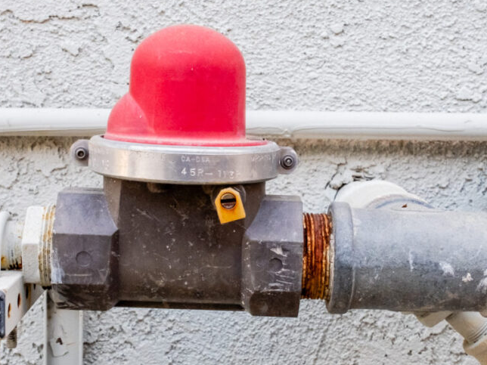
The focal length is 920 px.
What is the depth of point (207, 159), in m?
0.450
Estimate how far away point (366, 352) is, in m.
0.738
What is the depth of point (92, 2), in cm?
69.8
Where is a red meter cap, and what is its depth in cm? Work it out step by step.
Position in the image: (184, 91)
Edges: (109, 120), (243, 68)
Size in the image = √((243 - 109)² + (120 - 68)²) = 144 px
Actual size ≈ 7.5 cm
Depth = focal length · actual size / size in the image = 920 · 7.5 / 144 = 47.9 cm
